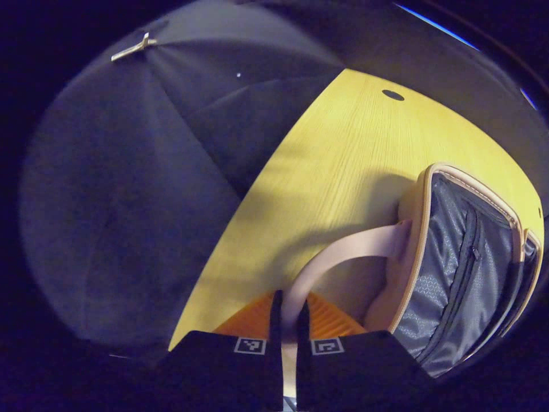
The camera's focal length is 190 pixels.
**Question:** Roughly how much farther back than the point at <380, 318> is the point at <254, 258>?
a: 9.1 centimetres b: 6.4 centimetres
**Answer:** b: 6.4 centimetres

